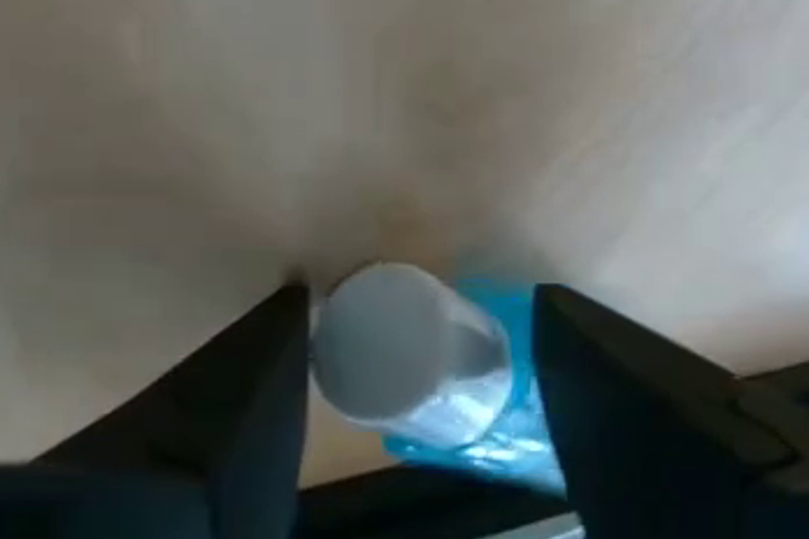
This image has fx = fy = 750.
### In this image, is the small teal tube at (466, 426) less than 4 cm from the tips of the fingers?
Yes

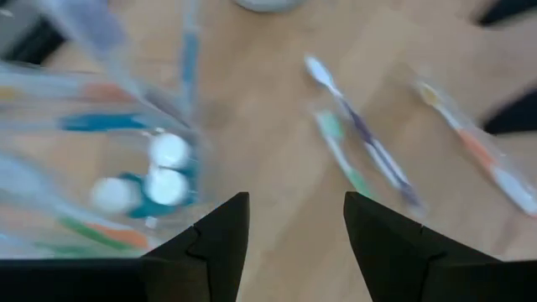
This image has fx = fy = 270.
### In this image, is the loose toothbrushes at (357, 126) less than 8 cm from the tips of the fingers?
No

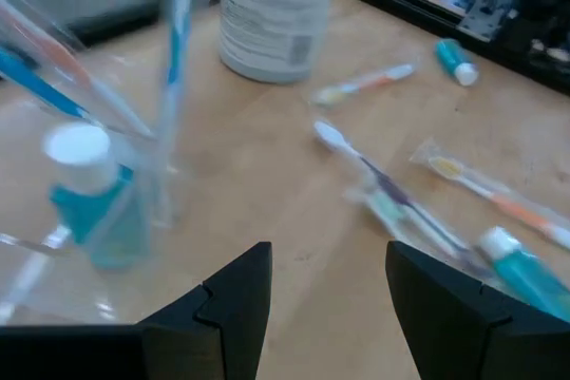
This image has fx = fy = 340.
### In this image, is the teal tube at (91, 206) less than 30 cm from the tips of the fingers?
Yes

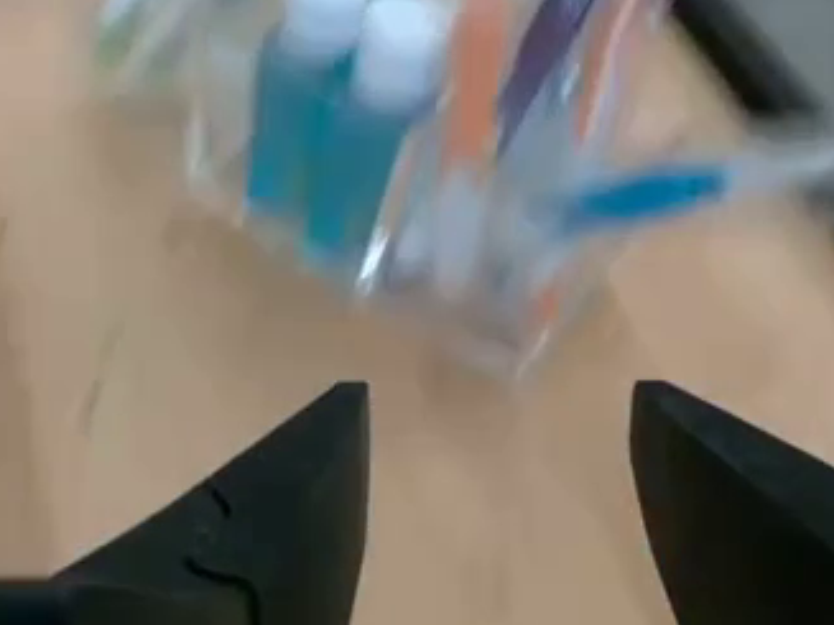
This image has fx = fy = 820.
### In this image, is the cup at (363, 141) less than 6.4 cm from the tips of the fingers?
No

